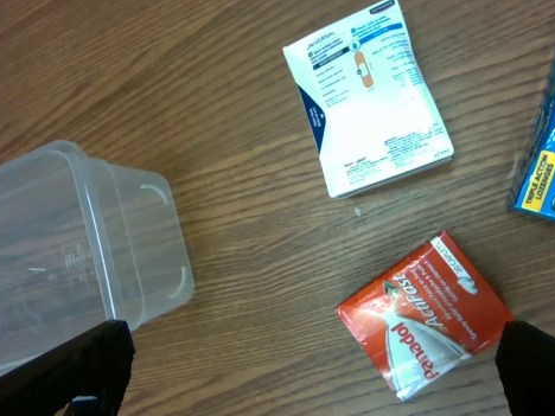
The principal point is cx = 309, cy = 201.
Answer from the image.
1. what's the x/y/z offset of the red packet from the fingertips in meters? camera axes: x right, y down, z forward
(0.072, 0.035, 0.139)
